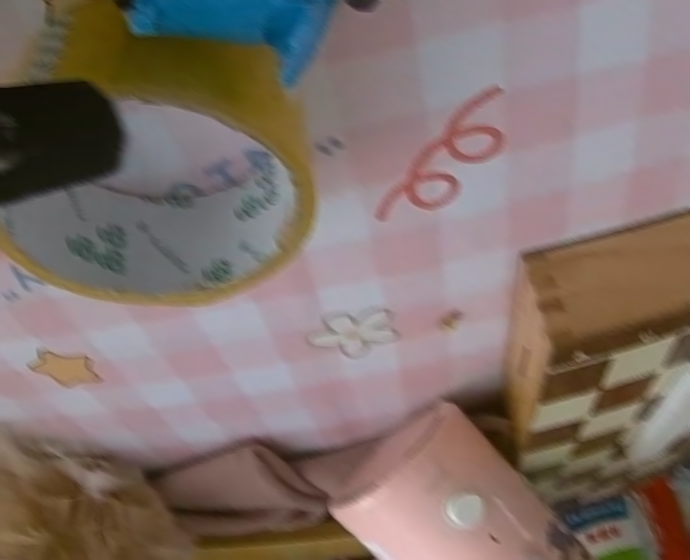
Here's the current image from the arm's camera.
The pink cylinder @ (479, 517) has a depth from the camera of 29.3 cm.
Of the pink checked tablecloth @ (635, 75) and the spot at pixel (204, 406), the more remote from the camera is the spot at pixel (204, 406).
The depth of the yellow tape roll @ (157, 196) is 20.8 cm.
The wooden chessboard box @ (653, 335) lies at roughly 23.9 cm from the camera.
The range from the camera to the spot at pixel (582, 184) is 23.2 cm.
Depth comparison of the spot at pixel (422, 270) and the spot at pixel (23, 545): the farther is the spot at pixel (23, 545).
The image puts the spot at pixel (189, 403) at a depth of 32.8 cm.
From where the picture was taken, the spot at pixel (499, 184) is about 22.6 cm away.
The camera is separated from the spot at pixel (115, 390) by 31.4 cm.
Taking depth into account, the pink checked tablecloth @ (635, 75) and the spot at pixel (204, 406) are 25.5 cm apart.
